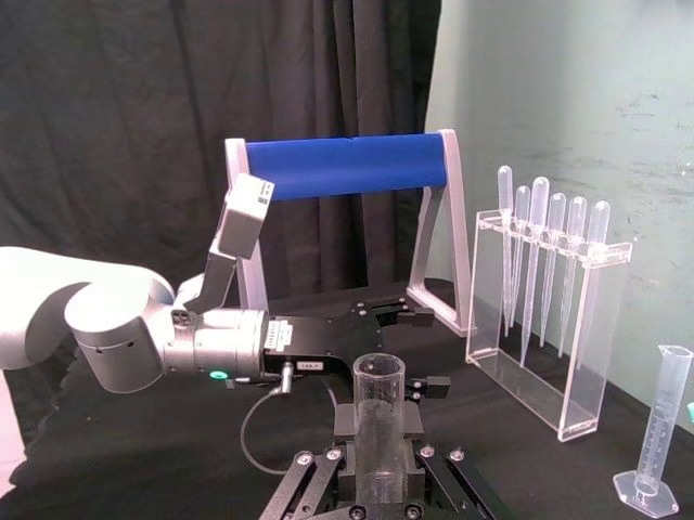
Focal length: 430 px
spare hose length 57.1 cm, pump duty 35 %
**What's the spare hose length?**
57.1 cm

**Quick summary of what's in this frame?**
A white robot arm and a gripper holding a clear cylinder work over a black-covered table, with a rack of plastic pipettes, a graduated cylinder and a blue-topped stand around them.

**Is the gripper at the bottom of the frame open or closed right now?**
It's closed on a clear cylinder.

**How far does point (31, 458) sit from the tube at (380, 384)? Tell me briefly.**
Straight line: 452 mm.

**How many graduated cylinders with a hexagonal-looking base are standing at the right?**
Just one

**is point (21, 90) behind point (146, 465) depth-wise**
yes

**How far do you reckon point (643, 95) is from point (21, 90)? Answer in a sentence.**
I get 1468 mm.

